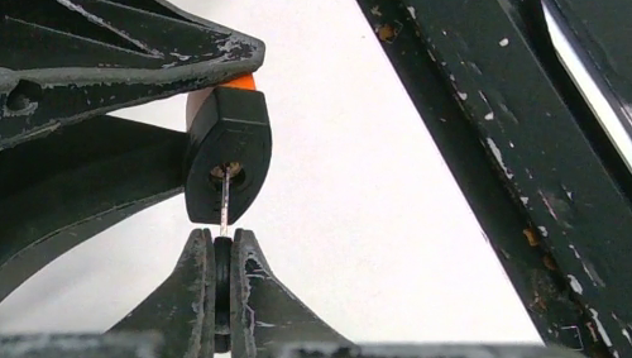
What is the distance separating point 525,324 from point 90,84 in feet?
0.853

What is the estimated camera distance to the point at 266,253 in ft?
1.103

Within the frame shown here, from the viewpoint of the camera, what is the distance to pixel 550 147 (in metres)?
0.295

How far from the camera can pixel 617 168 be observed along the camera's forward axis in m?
0.290

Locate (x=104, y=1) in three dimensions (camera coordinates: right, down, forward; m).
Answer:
(-0.064, -0.053, 0.156)

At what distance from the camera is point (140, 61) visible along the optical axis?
147 mm

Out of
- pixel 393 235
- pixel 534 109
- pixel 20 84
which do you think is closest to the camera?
pixel 20 84

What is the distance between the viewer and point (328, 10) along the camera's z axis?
322 millimetres

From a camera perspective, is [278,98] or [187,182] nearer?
[187,182]

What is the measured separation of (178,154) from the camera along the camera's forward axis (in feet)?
0.634

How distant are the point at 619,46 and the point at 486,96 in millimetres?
63

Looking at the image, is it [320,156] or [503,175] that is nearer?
[503,175]

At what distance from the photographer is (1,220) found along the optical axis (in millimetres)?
152

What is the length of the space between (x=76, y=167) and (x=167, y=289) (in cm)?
9.7

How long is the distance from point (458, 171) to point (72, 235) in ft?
0.704

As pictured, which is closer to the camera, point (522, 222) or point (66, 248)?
point (66, 248)

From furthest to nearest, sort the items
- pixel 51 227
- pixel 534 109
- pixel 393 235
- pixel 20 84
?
pixel 393 235, pixel 534 109, pixel 51 227, pixel 20 84

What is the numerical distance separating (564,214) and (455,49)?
3.97 inches

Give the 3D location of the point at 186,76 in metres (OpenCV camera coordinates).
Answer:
(-0.036, -0.029, 0.149)

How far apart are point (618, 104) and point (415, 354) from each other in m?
0.290

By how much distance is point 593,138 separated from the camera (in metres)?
0.291

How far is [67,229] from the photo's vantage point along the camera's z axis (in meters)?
0.160

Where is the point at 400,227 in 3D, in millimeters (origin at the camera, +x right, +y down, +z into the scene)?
(46, 27, 317)
